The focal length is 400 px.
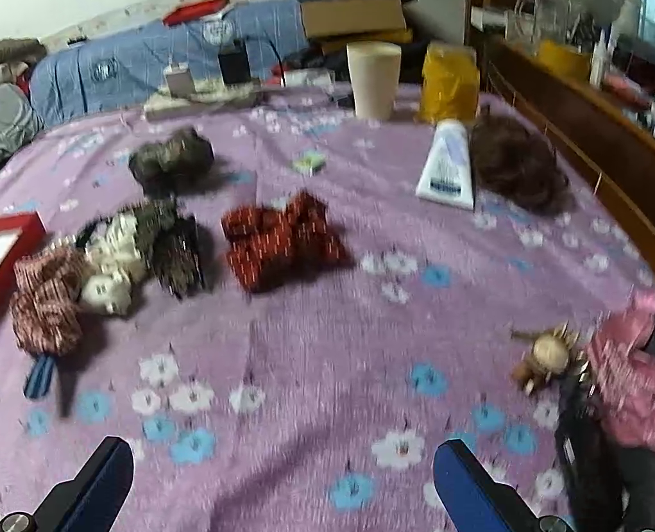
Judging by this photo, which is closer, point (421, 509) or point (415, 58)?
point (421, 509)

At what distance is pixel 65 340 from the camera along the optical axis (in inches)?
8.87

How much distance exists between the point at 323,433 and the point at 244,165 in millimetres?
323

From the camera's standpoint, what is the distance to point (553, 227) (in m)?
0.350

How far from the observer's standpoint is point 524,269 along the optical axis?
304mm

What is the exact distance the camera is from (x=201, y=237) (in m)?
0.339

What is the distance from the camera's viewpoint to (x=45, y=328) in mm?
225

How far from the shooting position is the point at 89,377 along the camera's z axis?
0.229 m

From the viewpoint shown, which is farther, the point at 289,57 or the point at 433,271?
the point at 289,57

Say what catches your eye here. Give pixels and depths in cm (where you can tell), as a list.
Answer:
- wooden sideboard (643, 159)
- pink striped scrunchie (47, 300): 23.5 cm
- small doll (552, 354): 21.8 cm
- dark scrunchie (175, 162): 36.4 cm
- red scrunchie (284, 239): 28.1 cm

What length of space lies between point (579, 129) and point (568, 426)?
602mm

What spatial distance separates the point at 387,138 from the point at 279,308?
30.8 centimetres

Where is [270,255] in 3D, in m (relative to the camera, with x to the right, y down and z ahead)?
(-0.040, -0.008, 0.277)

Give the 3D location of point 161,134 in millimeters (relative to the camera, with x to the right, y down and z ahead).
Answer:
(-242, -208, 540)

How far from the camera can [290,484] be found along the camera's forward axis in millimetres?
182

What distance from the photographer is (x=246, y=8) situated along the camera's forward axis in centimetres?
141.7

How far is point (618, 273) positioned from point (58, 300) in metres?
0.471

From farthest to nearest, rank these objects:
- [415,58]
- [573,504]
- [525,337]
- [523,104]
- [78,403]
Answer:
[415,58]
[523,104]
[525,337]
[78,403]
[573,504]
